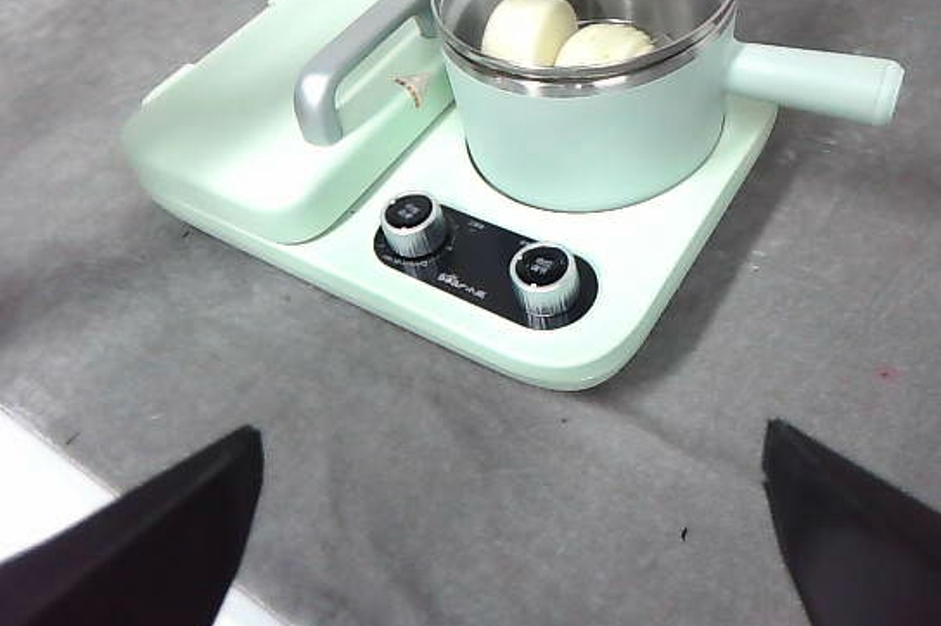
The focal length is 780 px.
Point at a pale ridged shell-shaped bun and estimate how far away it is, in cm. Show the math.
Pixel: (606, 44)
Opposite edges: (564, 44), (652, 44)
Span in pixels = 652 − 564 = 88 px
Actual span ≈ 4.7 cm
Distance from the camera = focal length × actual span ÷ span in pixels = 780 × 4.7 ÷ 88 = 41.7 cm
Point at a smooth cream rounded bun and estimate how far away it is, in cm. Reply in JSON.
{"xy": [528, 28], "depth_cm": 42.5}
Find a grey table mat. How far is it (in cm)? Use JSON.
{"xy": [879, 336], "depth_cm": 40.8}
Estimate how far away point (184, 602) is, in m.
0.099
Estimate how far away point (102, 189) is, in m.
0.596
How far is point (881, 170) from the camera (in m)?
0.480
